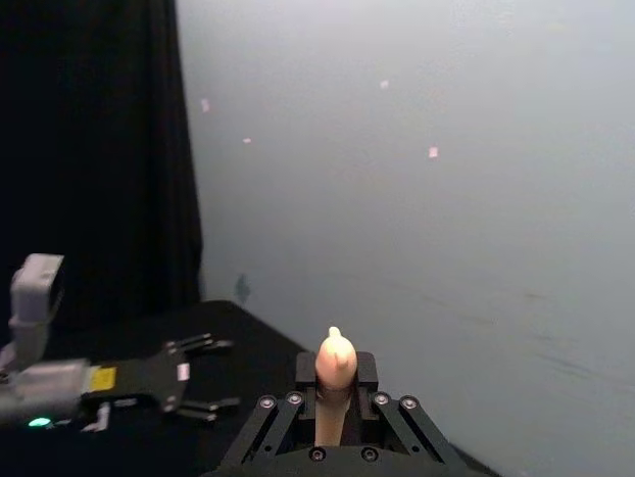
> If I'm looking through this camera, how far away is the point at [507, 139]? Tell me briefly.
The scene depth at the point at [507, 139] is 39.9 cm.
> I'd like to know the distance between the point at [42, 413] and the point at [291, 346]. Answer in a sentence.
The point at [42, 413] and the point at [291, 346] are 42.1 cm apart.
> Can you tell me whether the point at [79, 76] or the point at [596, 448] is closer to the camera? Answer in a sentence.
Of the point at [596, 448] and the point at [79, 76], the one nearer the lens is the point at [596, 448].
> How much farther from the camera is the point at [106, 156] than the point at [42, 413]? Answer in a sentence.
The point at [106, 156] is farther from the camera than the point at [42, 413] by 54.7 cm.
> distance from camera to the point at [291, 346]? Answer in a sentence.
Along the camera's viewing axis, the point at [291, 346] is 73.0 cm out.
> i need the depth for the point at [102, 140]
Answer in a sentence.
The z-distance from the camera to the point at [102, 140] is 90.0 cm.
> How far are the point at [79, 76] and the point at [102, 140] from each other? Reply in plain English.
Straight-line distance, the point at [79, 76] to the point at [102, 140]: 13.9 cm.
> How far does the point at [596, 448] sit from the point at [507, 139]? Answer in a sentence.
The actual distance between the point at [507, 139] and the point at [596, 448] is close to 30.8 cm.
